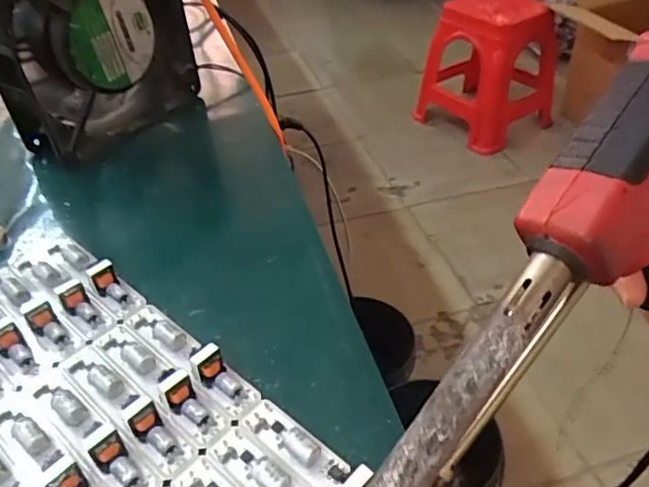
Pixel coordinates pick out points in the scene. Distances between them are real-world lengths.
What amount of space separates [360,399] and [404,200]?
1.403 meters

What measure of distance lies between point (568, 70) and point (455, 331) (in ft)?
3.435

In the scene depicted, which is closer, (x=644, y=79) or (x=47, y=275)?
(x=644, y=79)

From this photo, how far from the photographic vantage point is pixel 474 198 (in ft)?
5.154

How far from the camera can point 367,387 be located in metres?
0.223

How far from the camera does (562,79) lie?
68.98 inches

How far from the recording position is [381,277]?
50.37 inches

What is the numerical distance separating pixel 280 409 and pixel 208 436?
1.08 inches

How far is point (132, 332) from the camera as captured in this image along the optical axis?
0.245 meters

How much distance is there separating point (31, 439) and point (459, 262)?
1.232 meters

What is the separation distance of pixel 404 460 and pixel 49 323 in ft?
0.555

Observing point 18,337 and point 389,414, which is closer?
point 389,414

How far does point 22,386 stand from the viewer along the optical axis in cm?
22.7

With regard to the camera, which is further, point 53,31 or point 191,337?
point 53,31

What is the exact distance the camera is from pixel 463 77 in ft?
6.453

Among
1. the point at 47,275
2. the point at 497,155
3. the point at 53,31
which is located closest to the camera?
the point at 47,275

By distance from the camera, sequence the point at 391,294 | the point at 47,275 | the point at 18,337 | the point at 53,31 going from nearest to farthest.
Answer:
the point at 18,337
the point at 47,275
the point at 53,31
the point at 391,294

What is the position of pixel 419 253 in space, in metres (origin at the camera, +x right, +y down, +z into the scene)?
(0.237, 0.024, 1.397)

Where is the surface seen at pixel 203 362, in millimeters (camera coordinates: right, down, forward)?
(-46, 45, 216)

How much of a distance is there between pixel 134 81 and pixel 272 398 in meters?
0.250

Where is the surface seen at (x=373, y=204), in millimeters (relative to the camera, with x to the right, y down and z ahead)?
(139, -111, 1592)

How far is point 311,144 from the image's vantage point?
0.561m

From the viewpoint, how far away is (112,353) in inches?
9.34
